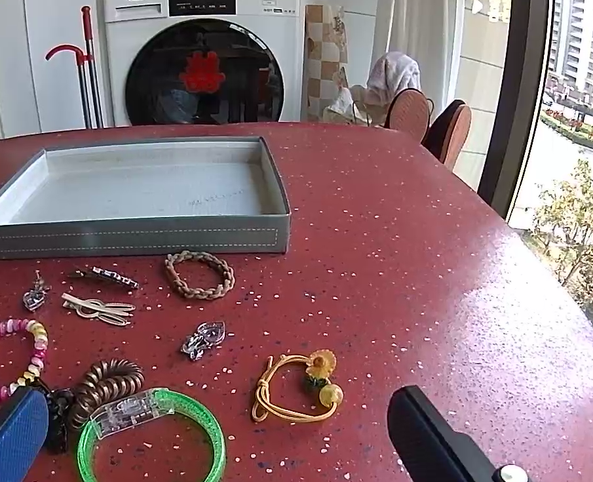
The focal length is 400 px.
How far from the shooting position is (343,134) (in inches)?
26.08

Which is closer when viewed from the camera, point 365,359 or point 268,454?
point 268,454

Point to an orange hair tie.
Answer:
(294,385)

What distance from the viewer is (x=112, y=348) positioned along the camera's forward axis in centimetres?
23.2

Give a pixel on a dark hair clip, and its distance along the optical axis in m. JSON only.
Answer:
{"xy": [103, 277], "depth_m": 0.278}

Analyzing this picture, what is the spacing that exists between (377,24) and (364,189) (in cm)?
98.4

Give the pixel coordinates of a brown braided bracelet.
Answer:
(198, 275)

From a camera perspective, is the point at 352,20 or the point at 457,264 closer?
the point at 457,264

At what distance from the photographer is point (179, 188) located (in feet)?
1.389

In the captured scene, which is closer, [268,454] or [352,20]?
[268,454]

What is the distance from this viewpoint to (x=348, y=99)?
1.047 meters

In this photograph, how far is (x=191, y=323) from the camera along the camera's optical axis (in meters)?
0.260

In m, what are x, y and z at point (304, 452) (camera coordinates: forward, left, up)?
(0.189, -0.008, -0.108)

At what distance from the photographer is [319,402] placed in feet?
0.717

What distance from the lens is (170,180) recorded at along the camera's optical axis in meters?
0.440

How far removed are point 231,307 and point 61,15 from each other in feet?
3.926

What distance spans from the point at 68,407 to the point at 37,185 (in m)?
0.349

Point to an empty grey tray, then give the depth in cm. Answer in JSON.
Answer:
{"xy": [129, 241], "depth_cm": 30.9}

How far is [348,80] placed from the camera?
137.3 cm

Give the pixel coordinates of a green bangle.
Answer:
[151,454]

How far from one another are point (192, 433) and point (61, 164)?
416 millimetres

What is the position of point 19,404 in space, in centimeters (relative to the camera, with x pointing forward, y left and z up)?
(8.0, 7.1, -4.3)

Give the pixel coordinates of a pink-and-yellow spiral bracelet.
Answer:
(4, 358)
